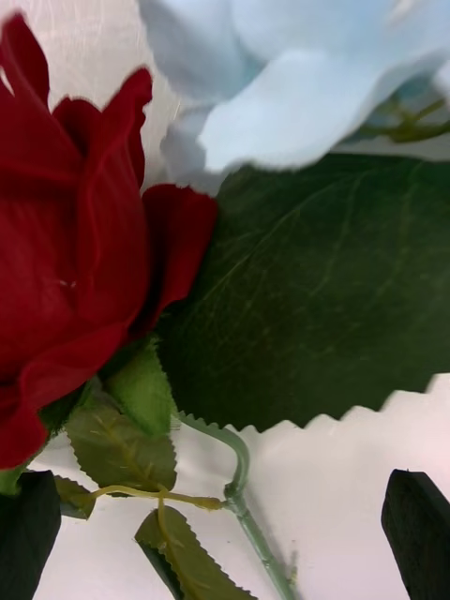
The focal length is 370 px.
sensor-to-spot at pixel (239, 494) distance (inches): 5.5
farther from camera (the spot at pixel (223, 561) vs the spot at pixel (312, 276)): spot at pixel (223, 561)
the deep red artificial rose @ (76, 253) distance to camera (inches): 2.3
camera-to-spot at pixel (202, 112) distance (inches): 2.8
camera depth of the spot at pixel (301, 242) (inches): 2.9
